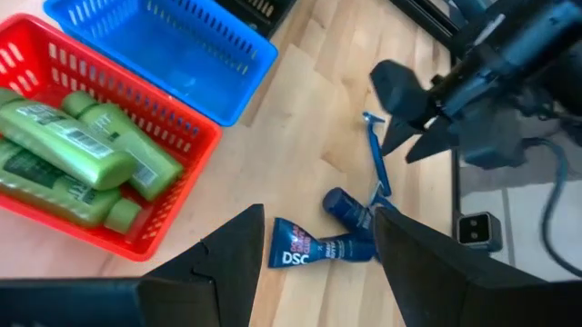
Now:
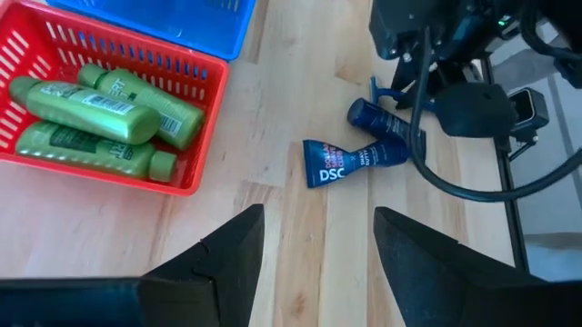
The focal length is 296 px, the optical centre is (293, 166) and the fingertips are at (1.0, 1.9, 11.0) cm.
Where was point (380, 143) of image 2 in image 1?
[348, 239]
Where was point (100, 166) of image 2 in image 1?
[52, 204]
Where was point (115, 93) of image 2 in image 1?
[98, 128]
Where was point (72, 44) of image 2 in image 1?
[69, 68]
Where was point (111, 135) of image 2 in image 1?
[77, 175]
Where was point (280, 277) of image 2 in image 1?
out of view
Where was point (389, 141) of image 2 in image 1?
[357, 238]
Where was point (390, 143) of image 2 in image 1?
[357, 240]
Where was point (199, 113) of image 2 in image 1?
[178, 169]
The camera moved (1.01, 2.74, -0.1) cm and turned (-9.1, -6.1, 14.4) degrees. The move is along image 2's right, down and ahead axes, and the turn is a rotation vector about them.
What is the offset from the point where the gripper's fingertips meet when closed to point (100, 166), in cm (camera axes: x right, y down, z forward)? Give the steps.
In image 1: (52, 204)
Lens distortion: small
With the camera's turn undone = (52, 204) rotated by (9.1, 6.1, -14.4) degrees = (114, 206)
Disparity in y = 206 - 166 = 40 px
Pixels from centre = 206 - 166 = 40 px
Depth = (focal length * move down - pixels from centre * move ahead) / disparity = (296 * 2.74 - 40 * (-0.1)) / 40 = (811.04 - (-4)) / 40 = 815.04 / 40 = 20.4 cm
Right of the camera ~ -13.5 cm
Down from the camera ~ 0.0 cm
From the fingertips = (right, down, depth) - fingertips = (-13.5, 0.0, 20.4) - (1.0, 1.9, 11.0) = (-14.5, -1.9, 9.4) cm
Between the fingers? no
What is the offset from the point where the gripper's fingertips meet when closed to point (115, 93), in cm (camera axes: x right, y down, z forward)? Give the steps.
In image 1: (98, 128)
Lens distortion: small
With the camera's turn undone = (98, 128) rotated by (9.1, 6.1, -14.4) degrees = (128, 128)
Disparity in y = 128 - 93 = 35 px
Pixels from centre = 128 - 166 = -38 px
Depth = (focal length * move down - pixels from centre * move ahead) / disparity = (296 * 2.74 - (-38) * (-0.1)) / 35 = (811.04 - 3.8) / 35 = 807.24 / 35 = 23.1 cm
Right of the camera = (x - centre x) * depth / focal length = (115 - 293) * 23.1 / 296 = -13.9 cm
Down from the camera = (y - centre y) * depth / focal length = (93 - 166) * 23.1 / 296 = -5.7 cm
From the fingertips = (right, down, depth) - fingertips = (-13.9, -5.7, 23.1) - (1.0, 1.9, 11.0) = (-14.9, -7.6, 12.1) cm
Between the fingers? no
